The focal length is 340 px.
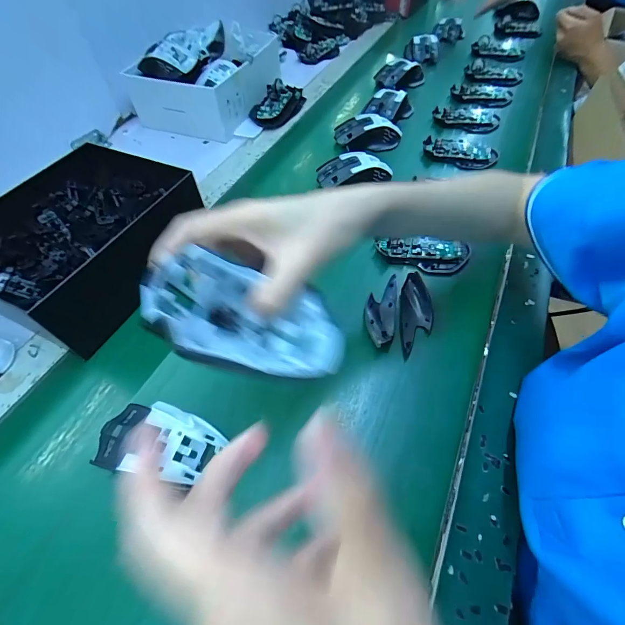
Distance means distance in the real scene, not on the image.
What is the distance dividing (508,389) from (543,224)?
0.510 feet

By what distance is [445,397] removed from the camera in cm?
33.5

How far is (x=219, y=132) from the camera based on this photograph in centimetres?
59.3

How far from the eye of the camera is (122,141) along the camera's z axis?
2.009 ft

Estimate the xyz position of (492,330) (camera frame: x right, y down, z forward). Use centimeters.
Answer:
(19.7, 1.9, 37.0)

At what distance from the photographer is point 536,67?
72.5 cm

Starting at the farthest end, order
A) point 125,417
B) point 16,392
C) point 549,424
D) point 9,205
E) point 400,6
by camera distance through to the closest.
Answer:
point 400,6, point 9,205, point 16,392, point 125,417, point 549,424

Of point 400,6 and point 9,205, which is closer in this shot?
point 9,205

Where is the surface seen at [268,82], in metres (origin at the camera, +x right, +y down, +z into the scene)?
(-0.085, -0.441, 0.647)

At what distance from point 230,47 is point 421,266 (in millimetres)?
561

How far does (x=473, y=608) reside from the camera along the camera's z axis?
23.7cm

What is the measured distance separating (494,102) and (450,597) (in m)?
0.77

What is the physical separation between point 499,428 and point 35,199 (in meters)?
0.57

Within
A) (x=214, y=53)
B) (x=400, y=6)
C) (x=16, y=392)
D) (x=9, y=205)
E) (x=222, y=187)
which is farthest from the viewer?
(x=400, y=6)

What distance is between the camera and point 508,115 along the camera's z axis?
61.7 cm

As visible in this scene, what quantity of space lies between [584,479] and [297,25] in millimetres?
1049

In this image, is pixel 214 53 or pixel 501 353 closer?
pixel 501 353

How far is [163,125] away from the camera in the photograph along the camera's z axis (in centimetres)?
61.5

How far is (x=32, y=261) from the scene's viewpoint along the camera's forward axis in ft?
1.26

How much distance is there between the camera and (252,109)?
24.93 inches

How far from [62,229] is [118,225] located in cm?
6.2

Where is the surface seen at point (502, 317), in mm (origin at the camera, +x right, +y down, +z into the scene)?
(213, 5, 378)

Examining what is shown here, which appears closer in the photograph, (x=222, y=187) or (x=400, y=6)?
(x=222, y=187)
